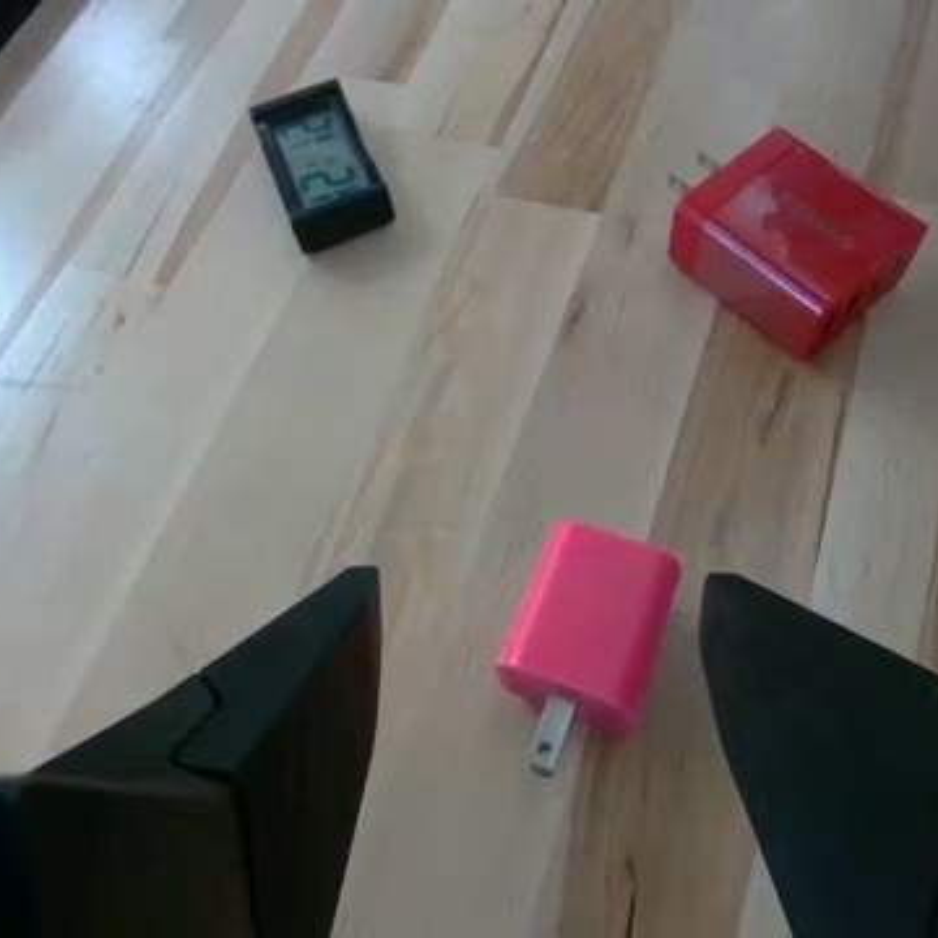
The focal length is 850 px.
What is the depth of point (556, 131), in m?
0.304
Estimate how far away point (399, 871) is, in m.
0.202
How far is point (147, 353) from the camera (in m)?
0.282
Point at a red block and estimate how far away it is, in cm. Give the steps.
Pixel: (801, 235)
Edges: (699, 182), (874, 299)
Size in pixels = sqrt((874 - 699)^2 + (299 - 182)^2) = 211 px
Real size: about 6.1 cm
Depth = focal length * real size / size in pixels = 850 * 6.1 / 211 = 24.6 cm
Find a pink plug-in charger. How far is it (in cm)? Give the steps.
Pixel: (590, 634)
Edges: (538, 771), (621, 535)
Size in pixels = sqrt((621 - 538)^2 + (771 - 535)^2) = 250 px
Real size: about 5.7 cm
Depth = focal length * real size / size in pixels = 850 * 5.7 / 250 = 19.4 cm
